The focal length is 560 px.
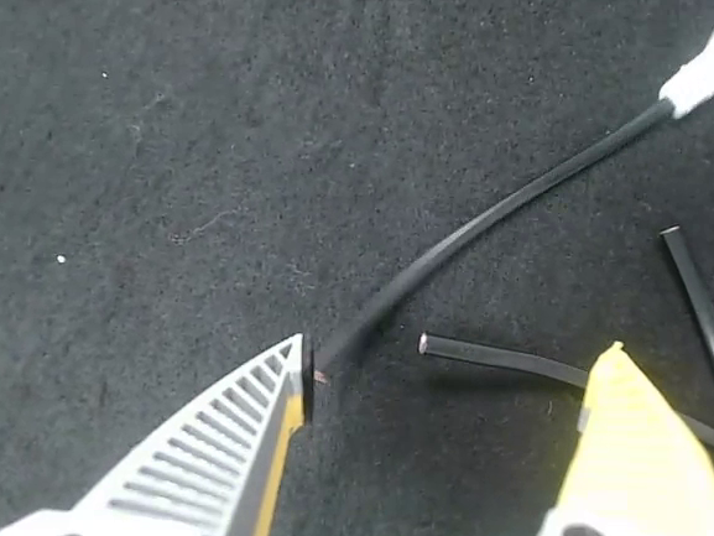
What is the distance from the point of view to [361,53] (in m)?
0.17

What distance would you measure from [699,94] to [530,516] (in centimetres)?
13.0

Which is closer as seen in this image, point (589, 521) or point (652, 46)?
point (589, 521)

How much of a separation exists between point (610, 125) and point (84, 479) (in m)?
0.18

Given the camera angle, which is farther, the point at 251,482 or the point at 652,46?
the point at 652,46

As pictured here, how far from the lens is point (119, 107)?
0.16m

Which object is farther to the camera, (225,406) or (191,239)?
(191,239)

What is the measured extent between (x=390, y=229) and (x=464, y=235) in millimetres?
21

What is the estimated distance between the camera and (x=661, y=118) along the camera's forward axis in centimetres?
16.8

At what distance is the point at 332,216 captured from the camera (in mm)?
162

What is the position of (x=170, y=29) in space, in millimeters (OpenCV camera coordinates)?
(-56, -71, 166)

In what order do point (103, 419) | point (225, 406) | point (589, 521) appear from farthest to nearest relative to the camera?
point (103, 419), point (225, 406), point (589, 521)

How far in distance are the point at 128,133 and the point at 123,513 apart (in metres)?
0.12

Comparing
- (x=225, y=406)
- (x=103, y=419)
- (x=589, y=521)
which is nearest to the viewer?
(x=589, y=521)

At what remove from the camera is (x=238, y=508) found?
0.273ft

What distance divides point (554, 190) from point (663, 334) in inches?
1.99

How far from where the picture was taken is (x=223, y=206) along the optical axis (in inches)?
6.34

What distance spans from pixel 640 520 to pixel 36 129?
0.17m

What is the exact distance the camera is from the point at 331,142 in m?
0.16

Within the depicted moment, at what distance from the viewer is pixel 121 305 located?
0.516 feet

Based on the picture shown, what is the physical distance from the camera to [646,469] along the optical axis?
0.294 feet

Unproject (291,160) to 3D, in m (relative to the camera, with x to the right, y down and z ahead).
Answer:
(-0.019, -0.031, 0.163)

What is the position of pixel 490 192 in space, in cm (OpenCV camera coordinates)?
(3.9, -2.2, 16.4)
